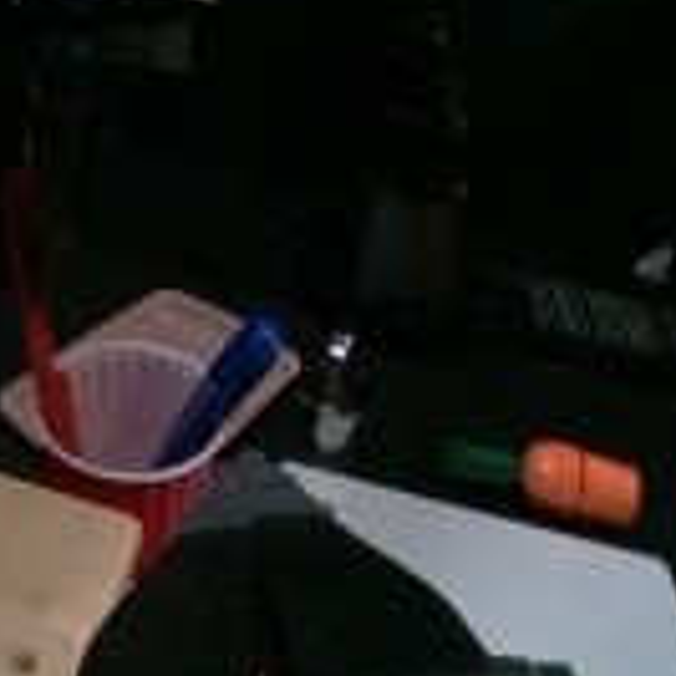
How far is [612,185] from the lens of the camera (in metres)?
0.944

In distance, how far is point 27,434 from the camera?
20.74 inches

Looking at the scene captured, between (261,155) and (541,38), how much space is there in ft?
1.076

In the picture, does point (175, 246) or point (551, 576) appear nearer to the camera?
point (551, 576)

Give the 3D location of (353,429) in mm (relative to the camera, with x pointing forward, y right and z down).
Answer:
(627, 10, 55)

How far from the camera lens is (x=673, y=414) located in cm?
76.6

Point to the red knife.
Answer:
[48,368]

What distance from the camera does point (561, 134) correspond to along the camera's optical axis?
3.049 feet

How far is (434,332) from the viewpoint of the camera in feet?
2.485

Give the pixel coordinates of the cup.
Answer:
(134, 419)

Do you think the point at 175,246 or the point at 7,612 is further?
the point at 175,246

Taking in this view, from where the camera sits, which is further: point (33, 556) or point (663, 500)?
point (663, 500)

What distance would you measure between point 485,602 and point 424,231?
30.0cm

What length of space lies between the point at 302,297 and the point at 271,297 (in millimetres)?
31

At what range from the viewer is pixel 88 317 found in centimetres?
67.3

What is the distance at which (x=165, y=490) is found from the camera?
1.211ft

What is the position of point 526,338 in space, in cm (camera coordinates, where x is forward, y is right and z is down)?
(79.6, 18.0, 0.1)

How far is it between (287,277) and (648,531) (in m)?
0.365

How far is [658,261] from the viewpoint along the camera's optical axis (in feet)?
3.214
